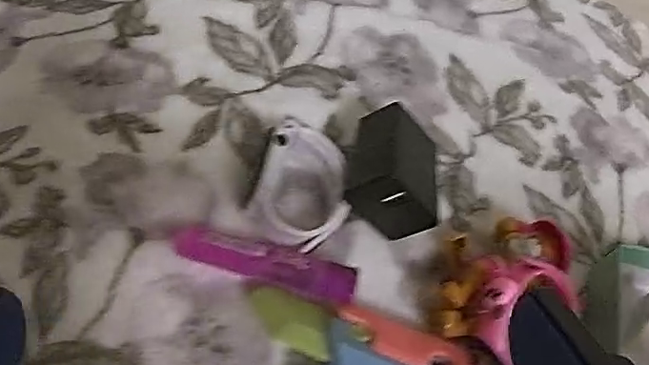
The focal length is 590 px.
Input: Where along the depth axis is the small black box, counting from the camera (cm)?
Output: approx. 24.8 centimeters
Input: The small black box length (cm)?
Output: approx. 6.4 centimeters
